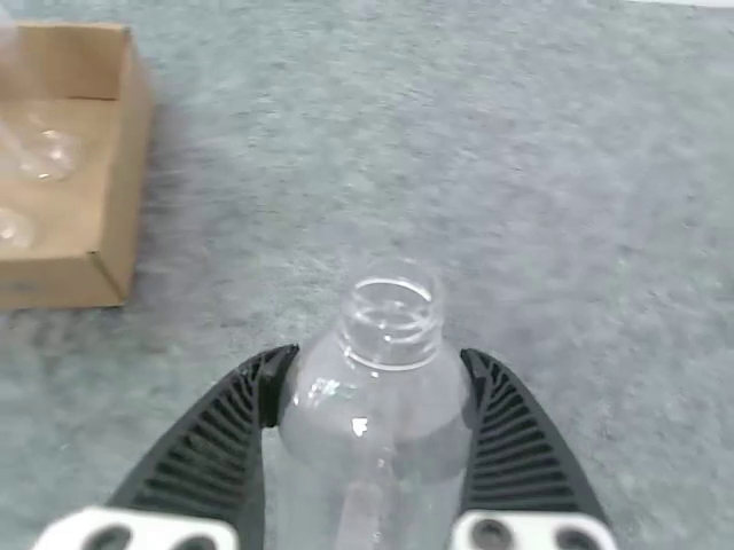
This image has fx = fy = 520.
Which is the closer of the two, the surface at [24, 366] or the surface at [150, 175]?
The surface at [24, 366] is closer.

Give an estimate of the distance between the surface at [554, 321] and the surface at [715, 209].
Straight line: 0.144 m.

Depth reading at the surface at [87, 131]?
Roughly 0.319 m from the viewpoint.

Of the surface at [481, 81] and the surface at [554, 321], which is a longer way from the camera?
The surface at [481, 81].

